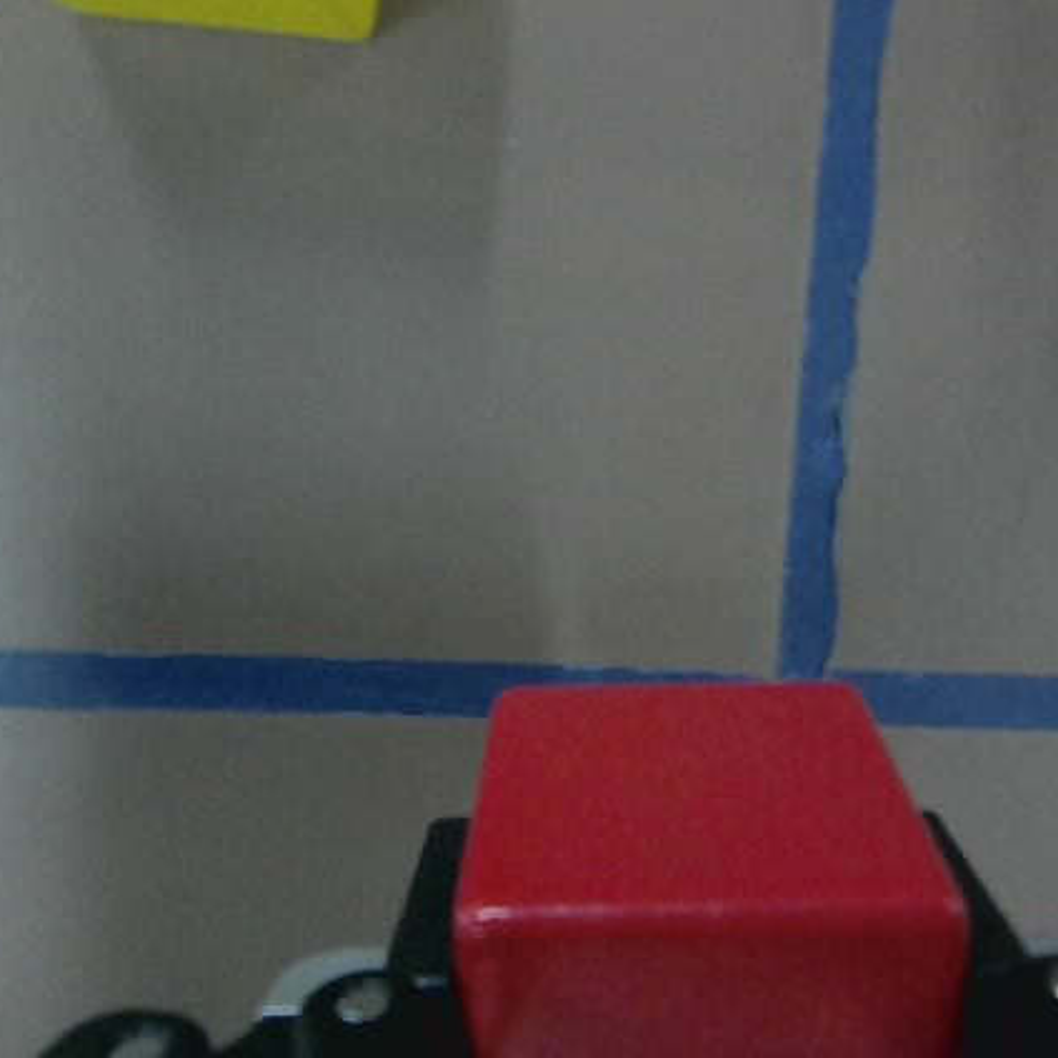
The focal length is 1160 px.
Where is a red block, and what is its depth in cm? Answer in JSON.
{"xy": [701, 876], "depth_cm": 11.6}
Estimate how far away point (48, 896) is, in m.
0.203
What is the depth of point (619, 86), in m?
0.188
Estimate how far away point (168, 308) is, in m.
0.191
